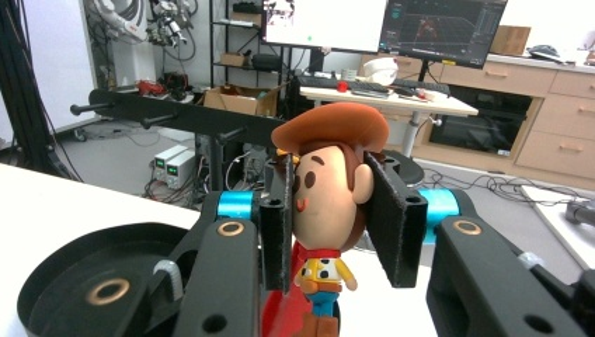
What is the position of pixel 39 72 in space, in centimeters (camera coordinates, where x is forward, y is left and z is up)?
(180.1, 153.3, 56.9)

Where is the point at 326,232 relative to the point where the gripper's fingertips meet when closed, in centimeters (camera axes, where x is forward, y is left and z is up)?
(-2.4, 0.1, -1.2)

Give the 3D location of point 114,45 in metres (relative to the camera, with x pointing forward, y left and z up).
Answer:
(2.568, 1.555, 1.037)

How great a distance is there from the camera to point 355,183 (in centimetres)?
9.3

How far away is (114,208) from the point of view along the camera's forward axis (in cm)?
46.2

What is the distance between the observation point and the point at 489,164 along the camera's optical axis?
2.401 metres

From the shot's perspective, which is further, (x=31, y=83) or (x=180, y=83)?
(x=180, y=83)

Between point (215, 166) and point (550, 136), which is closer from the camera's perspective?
point (215, 166)

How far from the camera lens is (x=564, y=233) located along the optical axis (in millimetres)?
1626

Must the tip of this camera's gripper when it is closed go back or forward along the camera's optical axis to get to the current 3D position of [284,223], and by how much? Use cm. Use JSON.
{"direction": "back", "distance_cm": 3.5}

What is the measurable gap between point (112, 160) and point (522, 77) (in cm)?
282.0

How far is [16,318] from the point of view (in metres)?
0.276

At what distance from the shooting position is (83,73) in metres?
2.056

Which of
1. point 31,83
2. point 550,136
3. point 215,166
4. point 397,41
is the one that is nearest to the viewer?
point 215,166

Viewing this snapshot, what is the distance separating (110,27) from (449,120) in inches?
107.68

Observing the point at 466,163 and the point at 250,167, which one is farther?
the point at 466,163

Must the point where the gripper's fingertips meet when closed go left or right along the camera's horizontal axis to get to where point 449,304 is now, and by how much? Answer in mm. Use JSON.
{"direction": "right", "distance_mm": 24}

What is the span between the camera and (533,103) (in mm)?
2158

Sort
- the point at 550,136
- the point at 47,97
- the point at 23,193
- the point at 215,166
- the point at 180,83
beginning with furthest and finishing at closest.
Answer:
the point at 180,83 → the point at 550,136 → the point at 47,97 → the point at 23,193 → the point at 215,166

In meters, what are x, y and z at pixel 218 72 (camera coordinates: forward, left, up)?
(3.172, 0.828, 0.995)

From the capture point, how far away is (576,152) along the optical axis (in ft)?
7.182

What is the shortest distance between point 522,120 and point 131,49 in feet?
10.318

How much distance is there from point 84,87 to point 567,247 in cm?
306.7

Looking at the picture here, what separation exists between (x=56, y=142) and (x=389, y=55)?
1633mm

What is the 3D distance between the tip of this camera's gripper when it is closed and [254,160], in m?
1.659

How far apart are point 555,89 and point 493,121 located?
406 mm

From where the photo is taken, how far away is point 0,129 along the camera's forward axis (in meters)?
1.647
